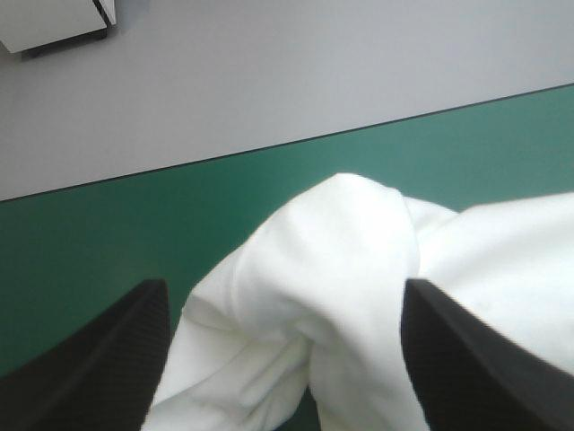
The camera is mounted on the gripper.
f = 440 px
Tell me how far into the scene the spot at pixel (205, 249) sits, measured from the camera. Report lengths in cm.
28.4cm

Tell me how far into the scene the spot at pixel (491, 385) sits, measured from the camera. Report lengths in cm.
7.4cm

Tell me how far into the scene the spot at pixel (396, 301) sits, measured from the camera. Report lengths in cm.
17.9cm

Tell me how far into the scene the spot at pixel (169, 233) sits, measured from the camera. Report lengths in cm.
29.3cm

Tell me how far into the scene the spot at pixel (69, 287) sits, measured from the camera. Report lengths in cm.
28.2cm

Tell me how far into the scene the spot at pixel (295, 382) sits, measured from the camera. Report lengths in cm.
22.2cm

